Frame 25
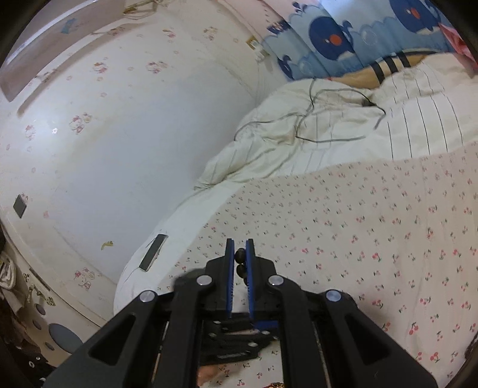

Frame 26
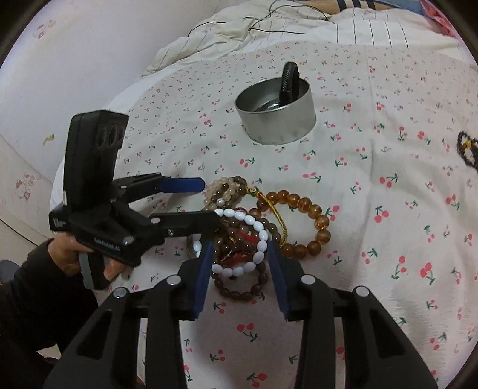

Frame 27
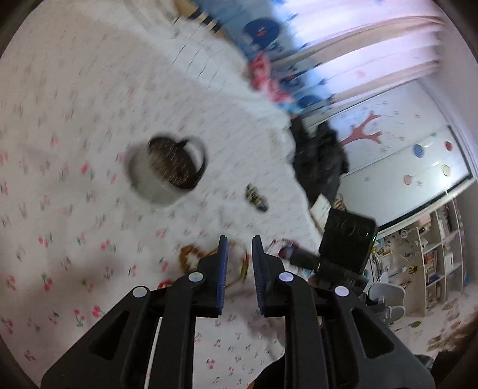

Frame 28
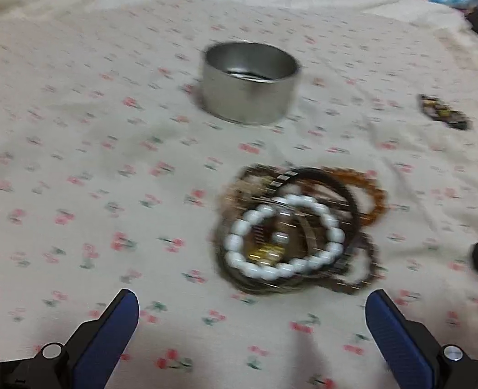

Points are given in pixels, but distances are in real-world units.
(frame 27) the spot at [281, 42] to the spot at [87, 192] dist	122.8 cm
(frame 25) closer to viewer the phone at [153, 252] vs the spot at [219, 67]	The phone at [153, 252]
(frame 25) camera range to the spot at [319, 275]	29.4 cm
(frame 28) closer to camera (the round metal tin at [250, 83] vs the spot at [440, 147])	The round metal tin at [250, 83]
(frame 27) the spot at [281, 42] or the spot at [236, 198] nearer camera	The spot at [236, 198]
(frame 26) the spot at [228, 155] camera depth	23.2 cm
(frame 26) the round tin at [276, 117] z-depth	18.1 cm
